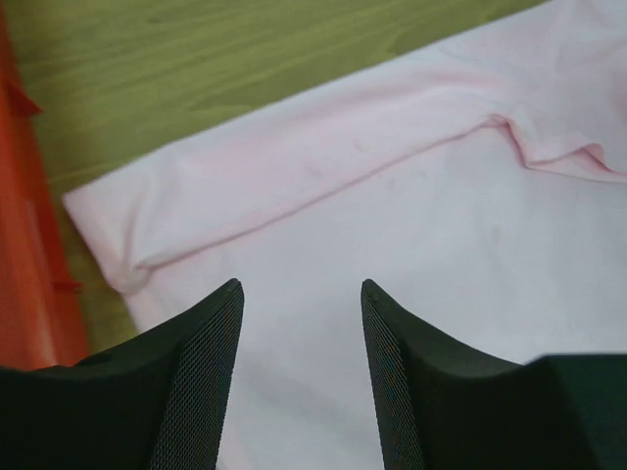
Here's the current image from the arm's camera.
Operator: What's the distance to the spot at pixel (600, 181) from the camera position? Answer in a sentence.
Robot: The distance from the camera to the spot at pixel (600, 181) is 349 millimeters.
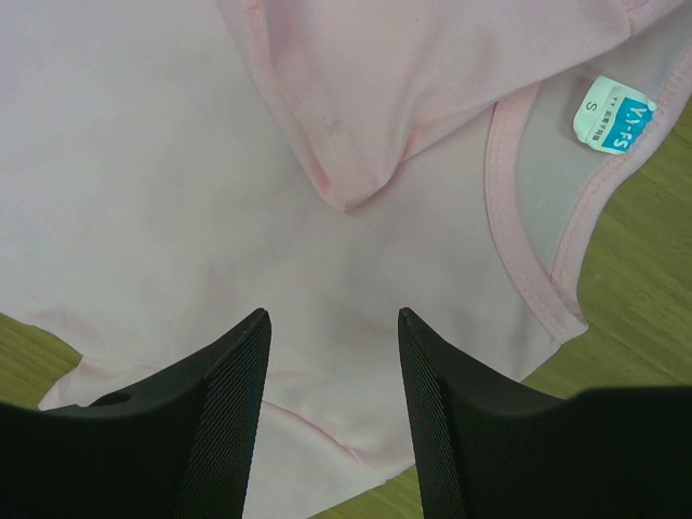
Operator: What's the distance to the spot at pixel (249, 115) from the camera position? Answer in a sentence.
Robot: The distance from the camera to the spot at pixel (249, 115) is 190 millimeters.
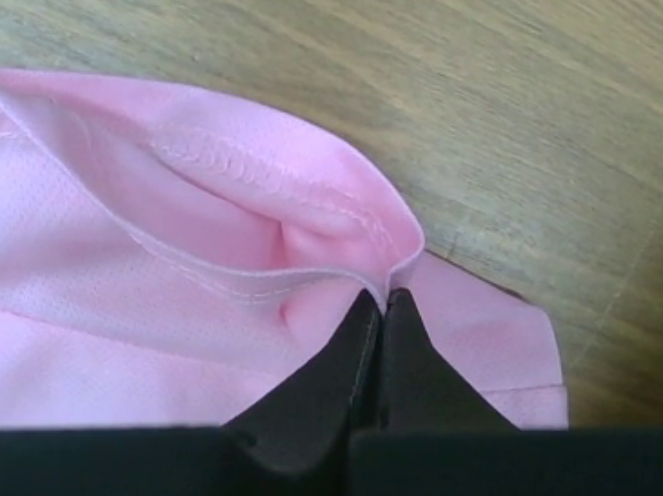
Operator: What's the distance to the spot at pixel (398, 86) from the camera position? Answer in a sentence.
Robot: The distance from the camera to the spot at pixel (398, 86) is 180 millimeters.
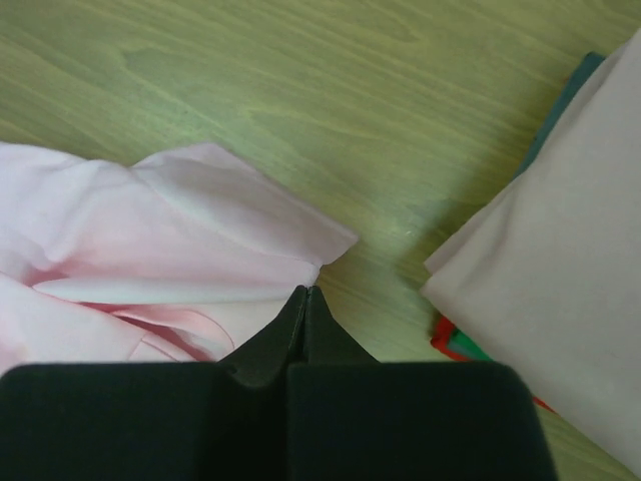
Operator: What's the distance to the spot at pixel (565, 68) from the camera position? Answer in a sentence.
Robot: The distance from the camera to the spot at pixel (565, 68) is 266 millimeters.
